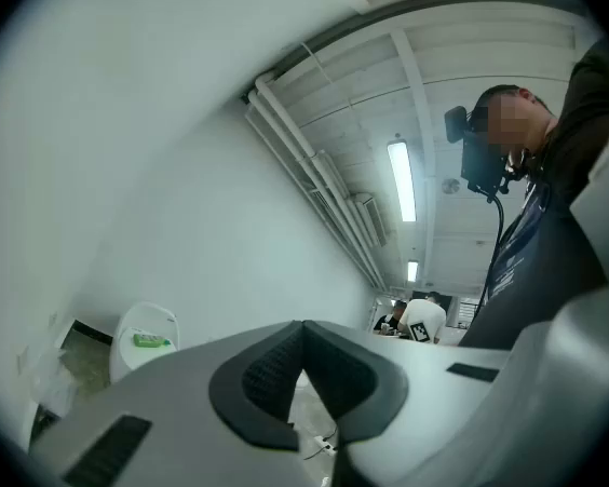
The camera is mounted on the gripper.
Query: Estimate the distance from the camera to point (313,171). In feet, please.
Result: 8.2
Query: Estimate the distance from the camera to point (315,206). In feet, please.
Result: 10.5
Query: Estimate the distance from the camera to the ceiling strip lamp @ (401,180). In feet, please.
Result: 6.6
